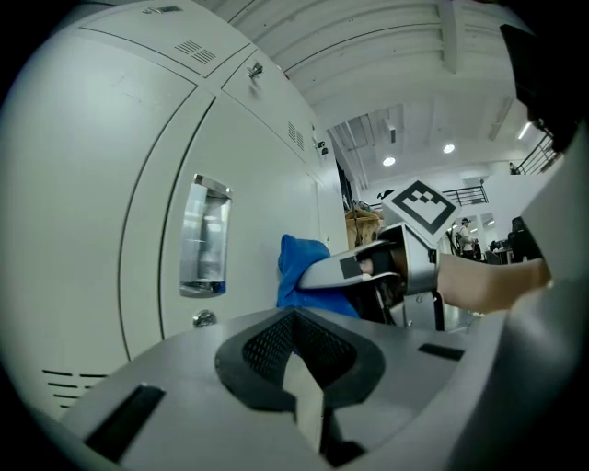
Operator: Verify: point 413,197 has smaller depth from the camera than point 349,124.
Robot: yes
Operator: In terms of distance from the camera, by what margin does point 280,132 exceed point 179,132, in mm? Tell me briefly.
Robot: Around 159 mm deeper.
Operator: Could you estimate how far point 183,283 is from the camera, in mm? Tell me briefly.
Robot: 96 mm from the camera.
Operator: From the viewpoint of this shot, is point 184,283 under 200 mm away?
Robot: yes
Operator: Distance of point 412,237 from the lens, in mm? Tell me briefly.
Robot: Somewhere near 97 mm.
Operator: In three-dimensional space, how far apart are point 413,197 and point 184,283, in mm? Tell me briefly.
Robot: Best guess: 226 mm.
